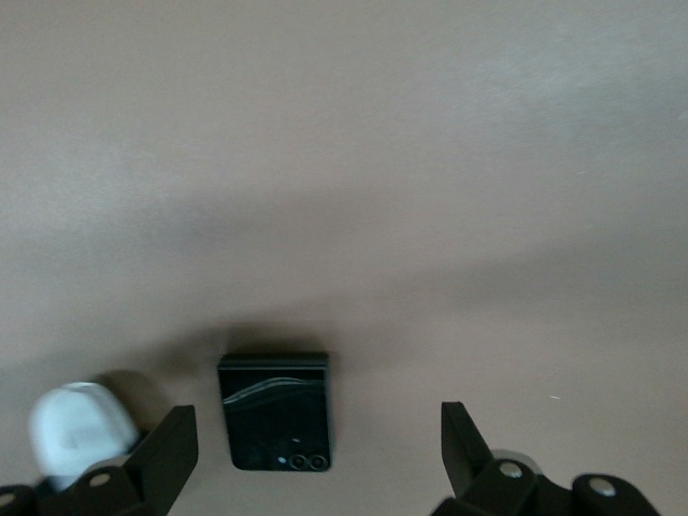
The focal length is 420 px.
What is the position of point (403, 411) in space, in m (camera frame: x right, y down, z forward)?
(0.038, 0.101, 0.278)

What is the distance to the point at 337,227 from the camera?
0.822ft

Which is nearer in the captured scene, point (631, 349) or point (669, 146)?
point (669, 146)

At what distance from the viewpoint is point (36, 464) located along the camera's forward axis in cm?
31.4

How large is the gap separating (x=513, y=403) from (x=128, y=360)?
26.1 cm

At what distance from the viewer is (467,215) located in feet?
0.795

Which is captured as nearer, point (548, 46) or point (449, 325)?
point (548, 46)

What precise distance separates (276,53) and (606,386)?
28.3 cm

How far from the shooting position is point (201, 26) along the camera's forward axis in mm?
228

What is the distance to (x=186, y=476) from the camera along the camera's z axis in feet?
0.459

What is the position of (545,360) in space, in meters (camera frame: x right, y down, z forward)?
(0.125, 0.064, 0.261)

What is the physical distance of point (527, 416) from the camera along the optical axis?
271mm

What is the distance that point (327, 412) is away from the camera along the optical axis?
0.853 ft

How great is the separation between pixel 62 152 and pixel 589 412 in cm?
37.0

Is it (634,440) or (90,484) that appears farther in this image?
(634,440)

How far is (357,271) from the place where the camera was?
25.6 centimetres

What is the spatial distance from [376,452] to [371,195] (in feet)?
0.579

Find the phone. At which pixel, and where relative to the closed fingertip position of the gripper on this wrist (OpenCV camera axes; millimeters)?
[274, 411], offset (-35, 36, 98)

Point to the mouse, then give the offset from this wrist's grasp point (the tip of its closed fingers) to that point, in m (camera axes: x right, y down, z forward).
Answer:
(73, 429), offset (-0.160, 0.046, 0.094)
